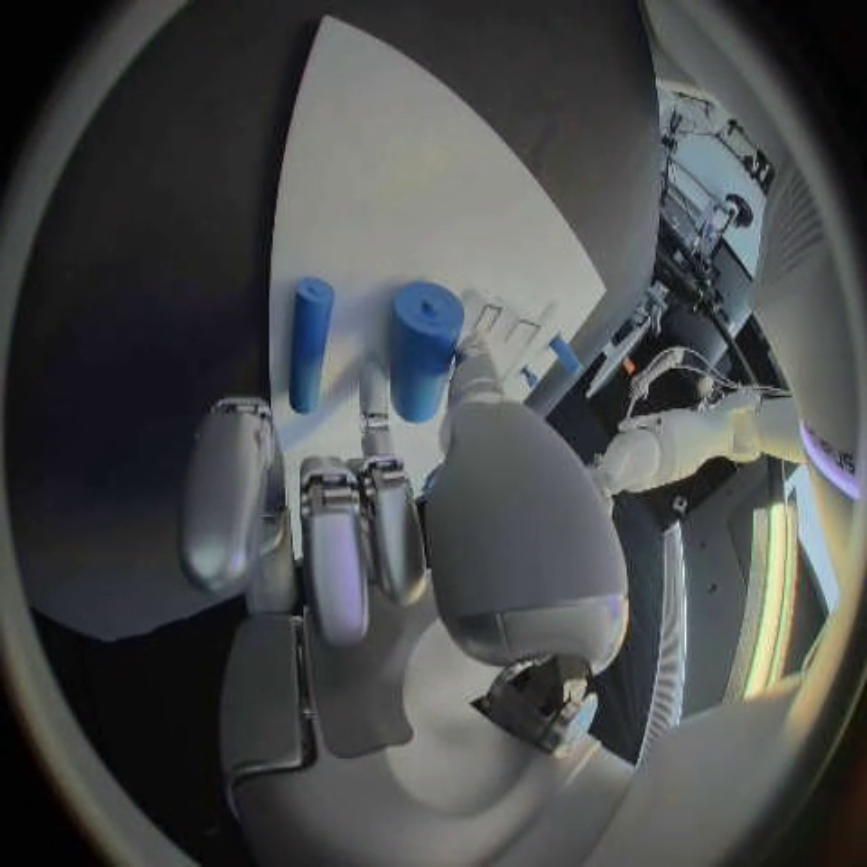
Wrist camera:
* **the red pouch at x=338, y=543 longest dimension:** no red pouch in this image
* **the thinner blue peg at x=309, y=345 camera depth:** 8cm
